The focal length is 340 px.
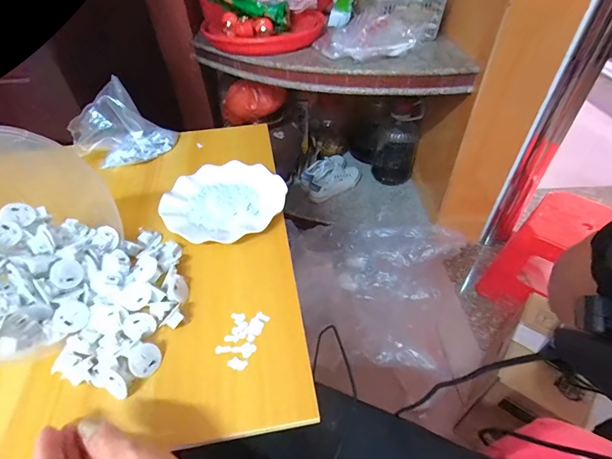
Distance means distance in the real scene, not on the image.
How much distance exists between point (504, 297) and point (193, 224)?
0.927 meters

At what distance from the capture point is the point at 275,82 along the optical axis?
0.936 metres

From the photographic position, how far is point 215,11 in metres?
1.145

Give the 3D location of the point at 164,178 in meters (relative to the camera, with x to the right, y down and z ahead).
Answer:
(-0.257, -0.092, 0.616)

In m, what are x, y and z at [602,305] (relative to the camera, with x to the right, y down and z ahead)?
(0.125, 0.032, 0.144)

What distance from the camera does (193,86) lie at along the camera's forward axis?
1.184 metres

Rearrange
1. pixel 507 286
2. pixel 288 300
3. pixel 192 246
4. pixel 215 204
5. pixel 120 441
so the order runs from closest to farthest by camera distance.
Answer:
1. pixel 120 441
2. pixel 288 300
3. pixel 192 246
4. pixel 215 204
5. pixel 507 286

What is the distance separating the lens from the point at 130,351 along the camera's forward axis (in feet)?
1.160

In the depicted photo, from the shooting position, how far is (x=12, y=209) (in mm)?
405

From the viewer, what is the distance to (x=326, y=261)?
101.2cm

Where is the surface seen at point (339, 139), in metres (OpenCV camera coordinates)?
(0.146, -0.392, 1.469)

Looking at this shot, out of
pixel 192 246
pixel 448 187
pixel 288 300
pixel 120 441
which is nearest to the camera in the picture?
pixel 120 441

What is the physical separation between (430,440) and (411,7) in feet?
3.339

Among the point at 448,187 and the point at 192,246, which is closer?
the point at 192,246

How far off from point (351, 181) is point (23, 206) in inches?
42.12

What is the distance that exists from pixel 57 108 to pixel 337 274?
738 millimetres

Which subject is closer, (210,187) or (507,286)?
(210,187)

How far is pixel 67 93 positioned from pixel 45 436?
616 millimetres

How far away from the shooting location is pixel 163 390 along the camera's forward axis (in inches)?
13.54

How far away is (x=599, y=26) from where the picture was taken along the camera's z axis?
680 mm

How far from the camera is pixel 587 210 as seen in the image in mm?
904

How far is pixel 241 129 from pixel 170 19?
61.2 cm

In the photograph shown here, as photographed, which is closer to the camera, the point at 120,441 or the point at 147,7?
the point at 120,441
